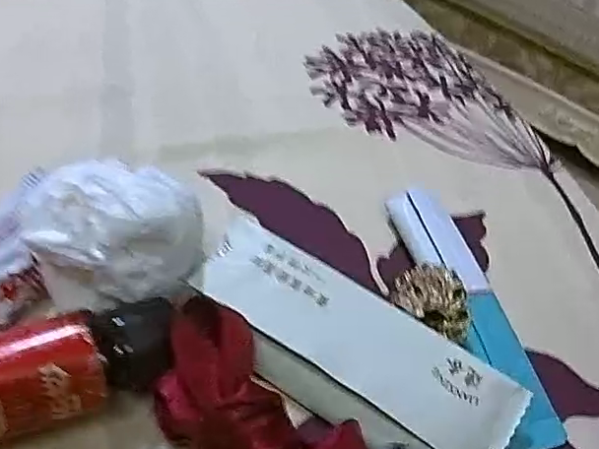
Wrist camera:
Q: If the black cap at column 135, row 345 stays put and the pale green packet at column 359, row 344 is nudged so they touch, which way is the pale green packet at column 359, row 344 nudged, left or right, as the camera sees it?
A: Left.
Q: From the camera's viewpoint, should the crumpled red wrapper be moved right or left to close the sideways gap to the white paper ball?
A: Left.
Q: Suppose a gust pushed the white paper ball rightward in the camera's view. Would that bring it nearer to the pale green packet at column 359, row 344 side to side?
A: Yes.
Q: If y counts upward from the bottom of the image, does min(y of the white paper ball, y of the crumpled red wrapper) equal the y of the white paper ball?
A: No.
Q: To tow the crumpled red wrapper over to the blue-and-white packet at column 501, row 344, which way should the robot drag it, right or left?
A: Right.
